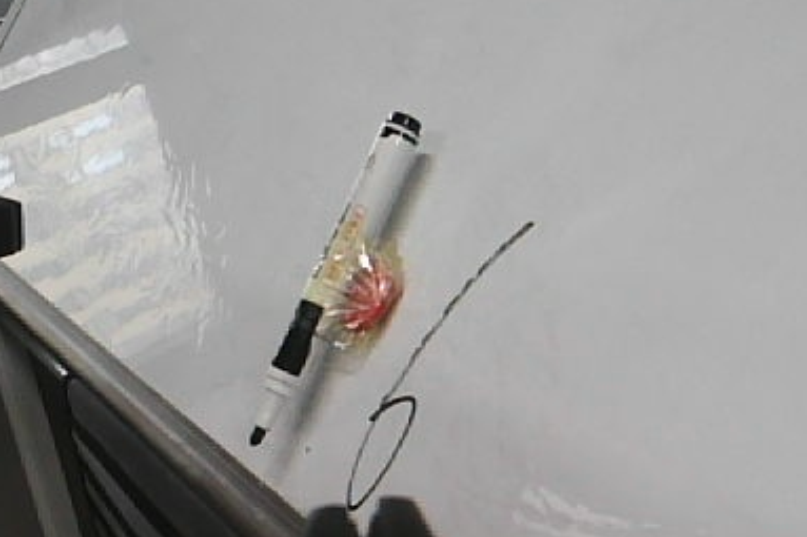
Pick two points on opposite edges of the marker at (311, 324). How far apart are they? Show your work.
Actual size ≈ 14.5 cm
Opposite edges: (254, 445), (412, 117)
Apparent size = √((412 - 254)² + (445 - 117)²) = 364 px
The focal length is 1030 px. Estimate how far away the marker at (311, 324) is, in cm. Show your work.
Depth = focal length × actual size / apparent size = 1030 × 14.5 / 364 = 41.0 cm
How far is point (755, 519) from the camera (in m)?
0.266
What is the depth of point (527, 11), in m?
0.395
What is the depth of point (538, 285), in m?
0.347
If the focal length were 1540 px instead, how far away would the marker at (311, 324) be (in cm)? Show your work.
Depth = focal length × actual size / apparent size = 1540 × 14.5 / 364 = 61.3 cm
